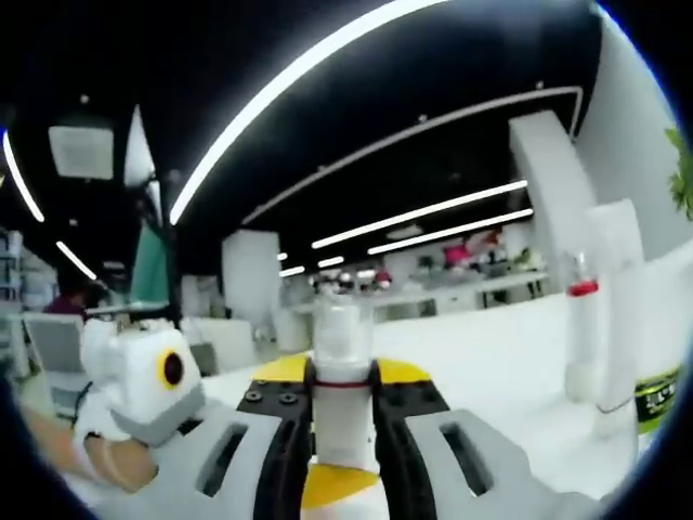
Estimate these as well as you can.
Which is closer to the camera if you compare the spot at (x=265, y=100) and the cap at (x=339, y=316)?
The cap at (x=339, y=316).
The spot at (x=531, y=250) is how far from the camera?
Estimated at 3.64 m.
Guess how far the spot at (x=262, y=286) is from the lens.
4.63 m.
I need to know which of the spot at (x=161, y=254) and the spot at (x=441, y=220) is farther from the camera.
I'd go with the spot at (x=441, y=220).
Which is further off, the spot at (x=279, y=117) or the spot at (x=446, y=82)?
the spot at (x=279, y=117)
